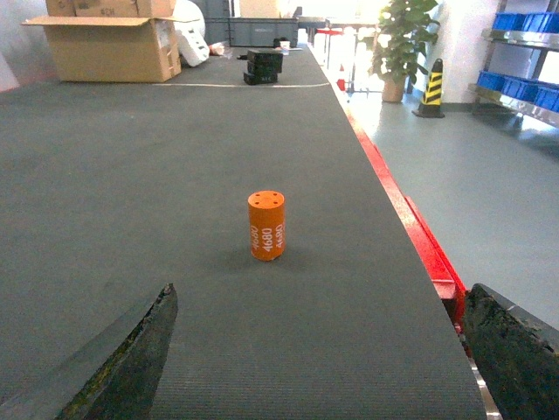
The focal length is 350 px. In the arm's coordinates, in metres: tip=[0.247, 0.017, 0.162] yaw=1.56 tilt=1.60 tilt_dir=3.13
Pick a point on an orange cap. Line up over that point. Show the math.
Orange cap: pixel (266, 226)
Spot straight below the gripper: below the image
Offset right in the image ≈ -0.035 m
Offset up in the image ≈ 0.282 m
Image right, in the arm's axes = (cos(yaw), sin(yaw)) = (cos(1.56), sin(1.56)) = (0.011, 1.000)
Image up, in the arm's axes = (-sin(yaw), cos(yaw)) = (-1.000, 0.011)
Move = offset right × image right + offset up × image up = -0.035 × (0.011, 1.000) + 0.282 × (-1.000, 0.011) = (-0.282, -0.032) m
Target = tip + move = (0.247, 0.017) + (-0.282, -0.032) = (-0.035, -0.015) m
Distance to move = √((-0.282)² + (-0.032)²) = 0.284 m
Already lined up (within 0.02 m)? 0.284 ≥ 0.02, so no
